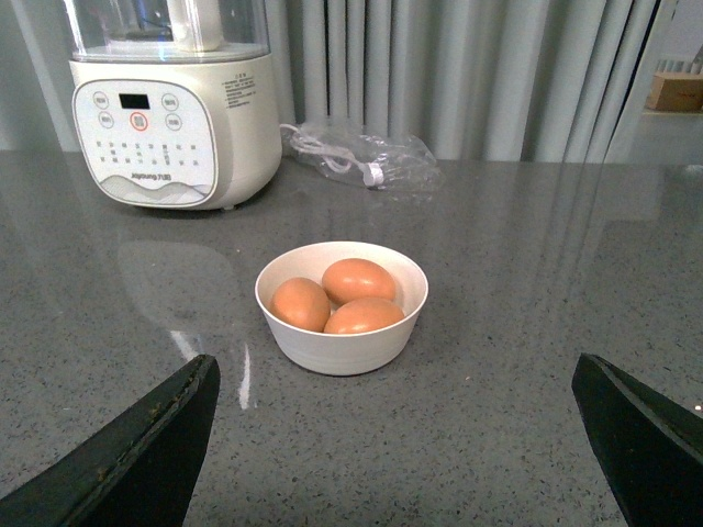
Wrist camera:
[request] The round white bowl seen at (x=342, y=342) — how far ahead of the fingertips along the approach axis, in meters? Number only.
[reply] 0.13
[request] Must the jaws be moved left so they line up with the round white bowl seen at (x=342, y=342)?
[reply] Yes.
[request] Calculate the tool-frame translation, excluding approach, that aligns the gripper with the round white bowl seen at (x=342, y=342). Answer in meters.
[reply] left 0.01, down 0.10
